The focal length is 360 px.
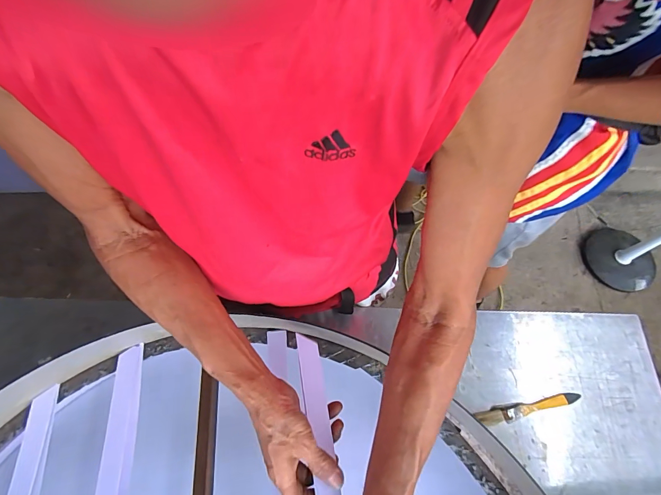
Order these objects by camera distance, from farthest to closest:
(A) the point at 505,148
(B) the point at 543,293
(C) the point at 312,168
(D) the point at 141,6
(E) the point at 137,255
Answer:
(B) the point at 543,293
(E) the point at 137,255
(C) the point at 312,168
(A) the point at 505,148
(D) the point at 141,6

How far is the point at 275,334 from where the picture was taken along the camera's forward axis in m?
0.535

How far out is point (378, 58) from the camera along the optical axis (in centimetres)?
18.7

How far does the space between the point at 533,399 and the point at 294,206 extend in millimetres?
530

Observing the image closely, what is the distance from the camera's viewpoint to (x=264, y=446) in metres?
0.374

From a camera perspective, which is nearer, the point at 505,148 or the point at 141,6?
the point at 141,6

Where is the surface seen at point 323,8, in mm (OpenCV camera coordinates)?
(-3, -114, 170)

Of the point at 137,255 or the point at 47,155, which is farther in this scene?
the point at 137,255

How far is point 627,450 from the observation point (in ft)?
1.769

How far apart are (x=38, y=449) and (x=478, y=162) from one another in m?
0.633

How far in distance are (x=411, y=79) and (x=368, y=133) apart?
0.042 meters

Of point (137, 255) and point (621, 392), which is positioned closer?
point (137, 255)

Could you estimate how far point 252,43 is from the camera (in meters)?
0.177

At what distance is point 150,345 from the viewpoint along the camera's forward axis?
0.537m

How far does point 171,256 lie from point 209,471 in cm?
28.0

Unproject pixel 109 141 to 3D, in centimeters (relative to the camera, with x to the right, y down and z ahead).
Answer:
(-14.7, -7.1, 23.7)

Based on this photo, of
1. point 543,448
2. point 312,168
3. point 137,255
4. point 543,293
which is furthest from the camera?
point 543,293

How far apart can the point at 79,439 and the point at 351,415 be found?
41.9cm

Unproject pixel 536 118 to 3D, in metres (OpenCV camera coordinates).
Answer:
(0.121, -0.076, 0.209)

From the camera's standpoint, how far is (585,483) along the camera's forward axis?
0.528 meters

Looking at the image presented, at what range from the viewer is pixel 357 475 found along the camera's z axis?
46.0cm

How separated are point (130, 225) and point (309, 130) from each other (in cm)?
25.5

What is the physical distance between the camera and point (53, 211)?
5.240 feet
